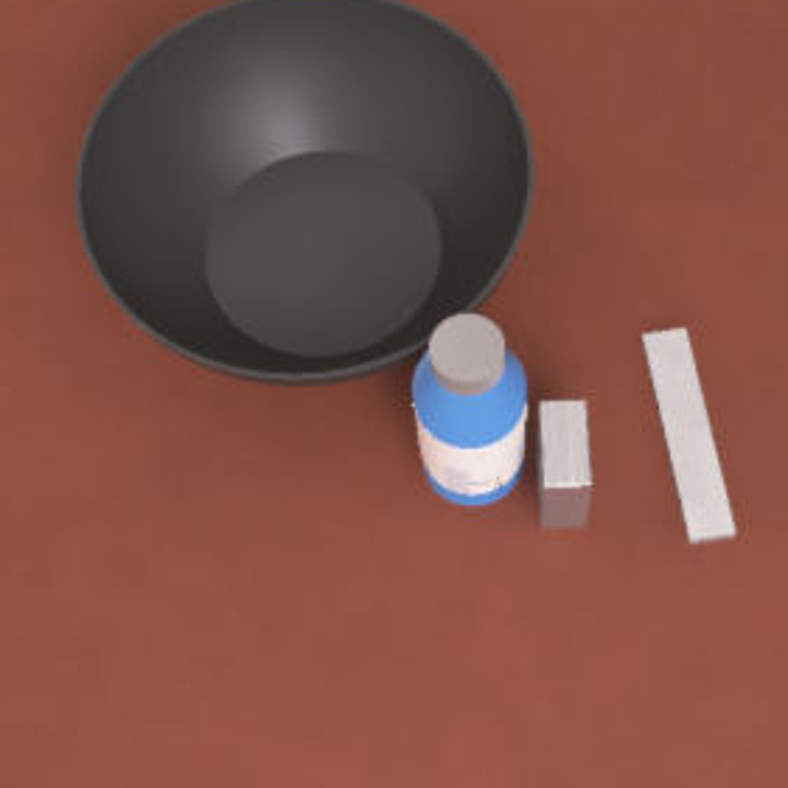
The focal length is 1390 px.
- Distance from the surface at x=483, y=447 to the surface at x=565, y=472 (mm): 38 mm
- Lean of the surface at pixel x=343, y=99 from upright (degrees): 39 degrees
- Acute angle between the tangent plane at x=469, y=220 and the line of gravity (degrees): 40 degrees
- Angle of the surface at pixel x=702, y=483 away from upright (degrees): 90 degrees
